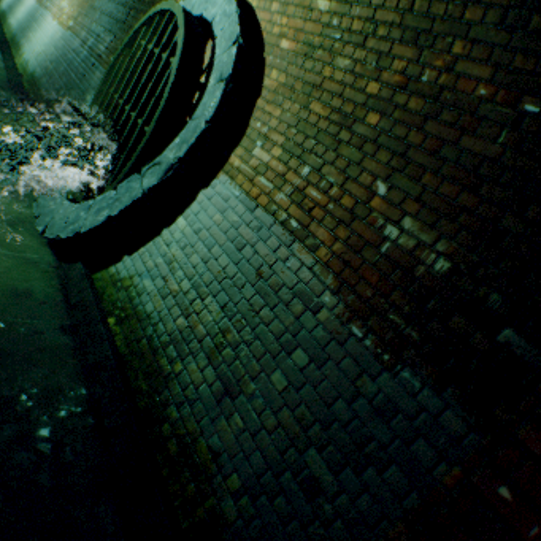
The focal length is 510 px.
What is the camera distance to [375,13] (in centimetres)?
369

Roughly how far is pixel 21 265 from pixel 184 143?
205cm

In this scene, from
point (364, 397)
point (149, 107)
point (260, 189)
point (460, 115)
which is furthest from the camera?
point (149, 107)

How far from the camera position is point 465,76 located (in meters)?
2.96

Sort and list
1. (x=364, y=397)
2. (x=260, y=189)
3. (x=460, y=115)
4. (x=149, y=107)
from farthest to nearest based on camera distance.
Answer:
1. (x=149, y=107)
2. (x=260, y=189)
3. (x=460, y=115)
4. (x=364, y=397)

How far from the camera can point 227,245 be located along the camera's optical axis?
403 cm

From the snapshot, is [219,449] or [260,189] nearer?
[219,449]

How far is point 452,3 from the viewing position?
3068mm

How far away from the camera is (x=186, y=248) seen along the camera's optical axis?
4.38m

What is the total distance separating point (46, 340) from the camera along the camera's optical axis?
13.7 ft

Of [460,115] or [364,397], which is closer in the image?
[364,397]

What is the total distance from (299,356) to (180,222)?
7.03ft

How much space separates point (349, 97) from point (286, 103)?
79 cm

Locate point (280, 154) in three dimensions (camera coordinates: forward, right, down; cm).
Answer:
(418, 8, -94)

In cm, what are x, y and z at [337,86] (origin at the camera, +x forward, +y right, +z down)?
(395, 52, -141)

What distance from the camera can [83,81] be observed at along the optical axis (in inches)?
362

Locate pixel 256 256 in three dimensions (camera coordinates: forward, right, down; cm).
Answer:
(374, -10, -10)

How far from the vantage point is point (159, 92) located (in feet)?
17.3

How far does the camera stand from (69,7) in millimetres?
13708

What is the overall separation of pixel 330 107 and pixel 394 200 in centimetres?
121

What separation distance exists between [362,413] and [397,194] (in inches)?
53.7

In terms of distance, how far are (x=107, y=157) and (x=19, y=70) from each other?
31.8 ft
